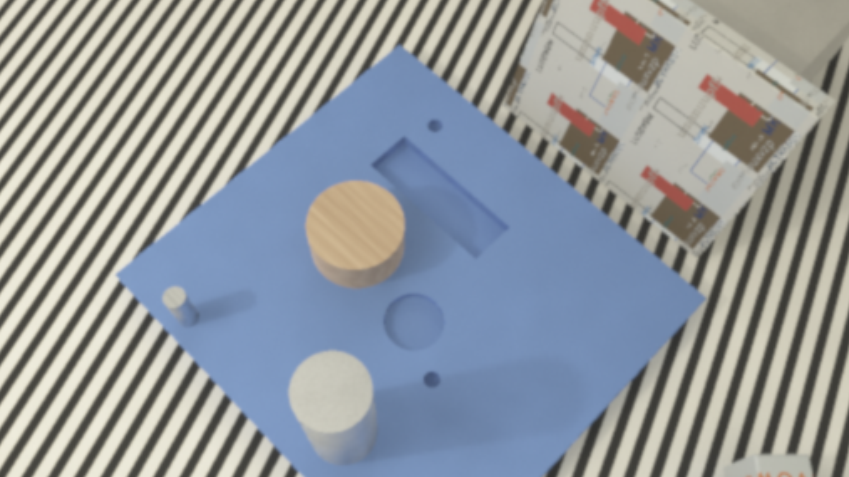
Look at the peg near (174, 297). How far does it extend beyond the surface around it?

0.02 meters

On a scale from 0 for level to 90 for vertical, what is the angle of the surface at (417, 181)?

0°

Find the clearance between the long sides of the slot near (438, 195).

0.02 meters

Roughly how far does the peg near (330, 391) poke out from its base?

0.06 meters

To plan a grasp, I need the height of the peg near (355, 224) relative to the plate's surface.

0.02 meters

